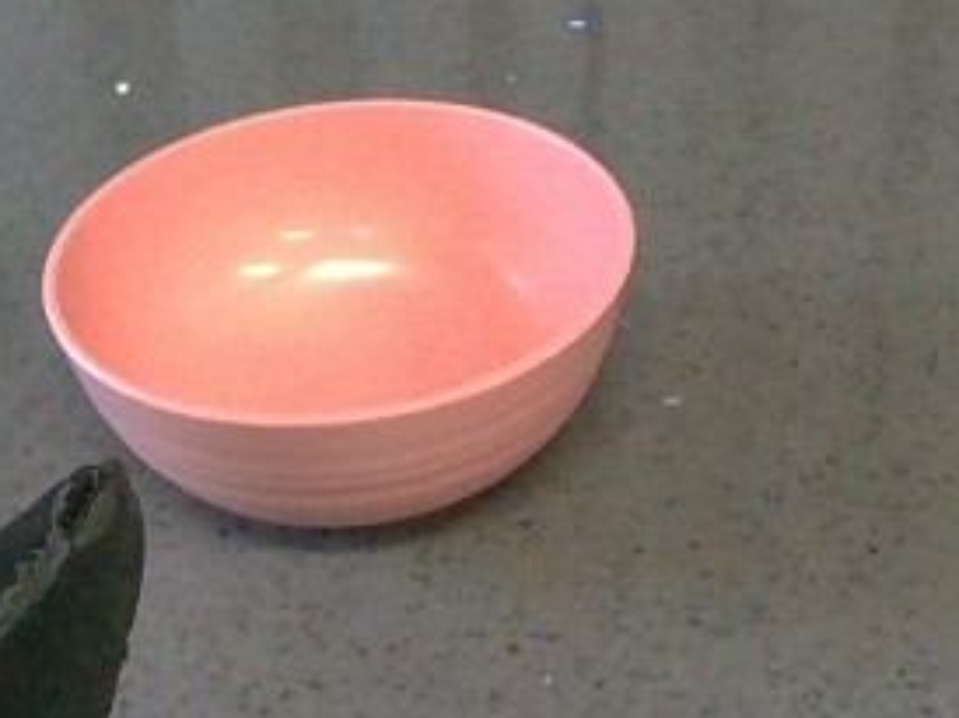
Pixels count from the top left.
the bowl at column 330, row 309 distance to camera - 39 cm
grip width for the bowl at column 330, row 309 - 12 cm
